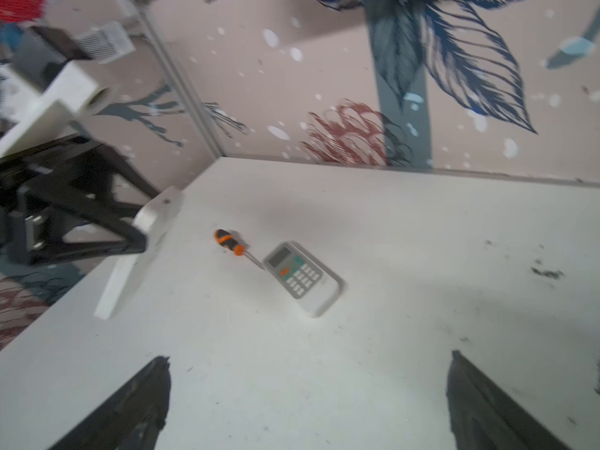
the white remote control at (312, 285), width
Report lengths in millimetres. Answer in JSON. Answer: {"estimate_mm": 55}
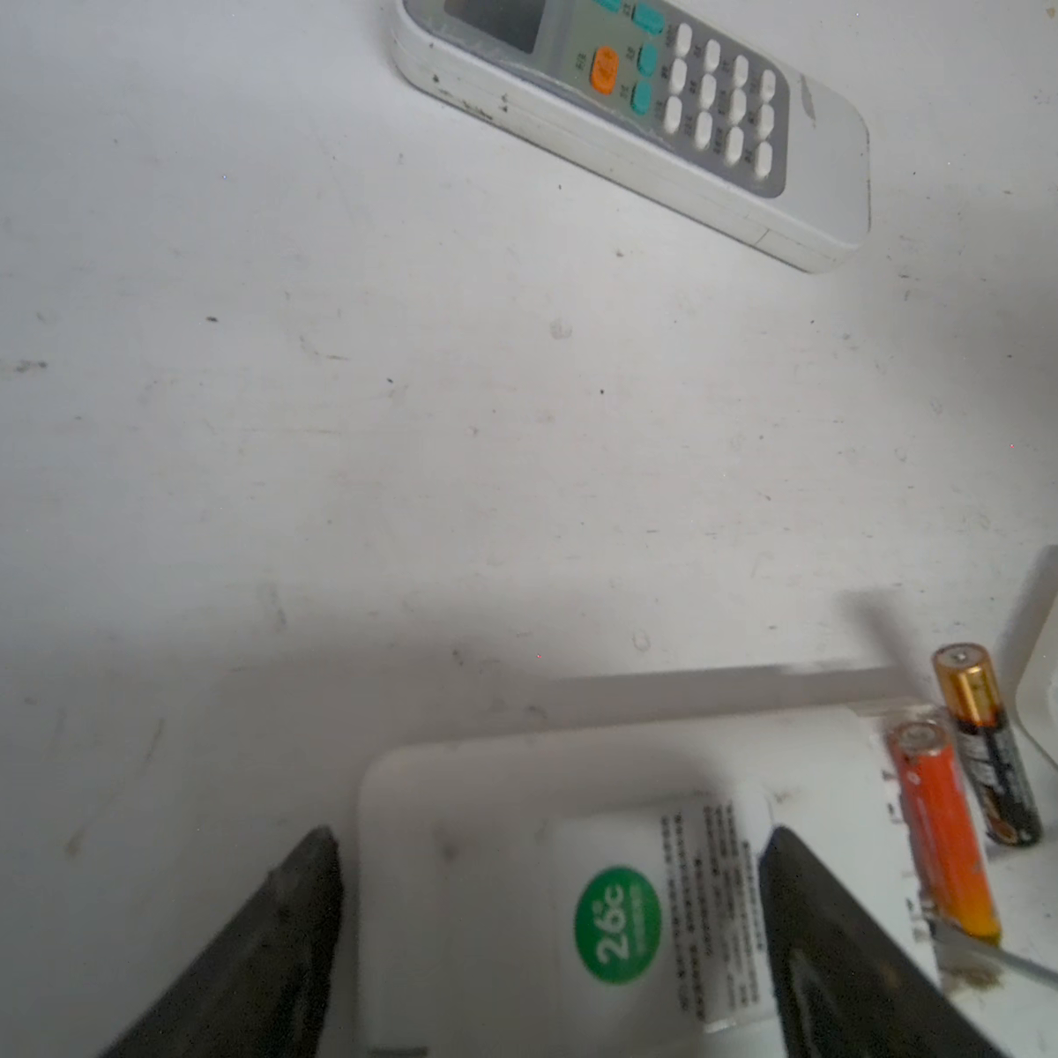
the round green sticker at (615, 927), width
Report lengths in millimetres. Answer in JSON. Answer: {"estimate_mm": 14}
